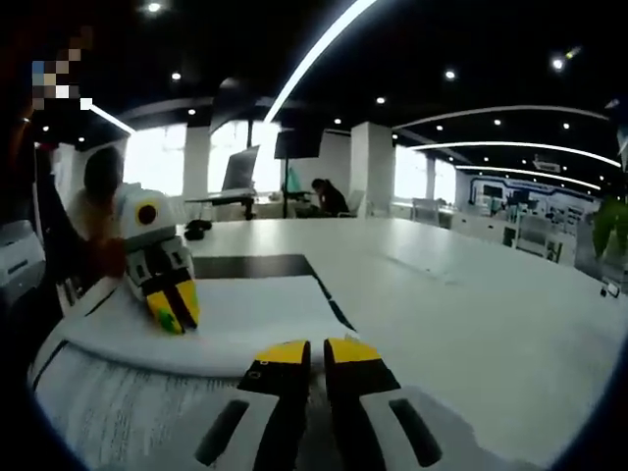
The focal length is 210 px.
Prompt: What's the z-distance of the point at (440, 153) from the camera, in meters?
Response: 5.16 m or so.

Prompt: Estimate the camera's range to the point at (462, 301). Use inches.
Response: That's 9 in.

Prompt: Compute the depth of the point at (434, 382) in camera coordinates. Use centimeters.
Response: It's about 11 cm away.

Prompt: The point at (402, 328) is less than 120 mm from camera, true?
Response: No

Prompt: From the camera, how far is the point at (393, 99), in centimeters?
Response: About 307 cm.

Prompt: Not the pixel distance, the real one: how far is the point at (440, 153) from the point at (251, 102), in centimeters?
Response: Best guess: 634 cm.

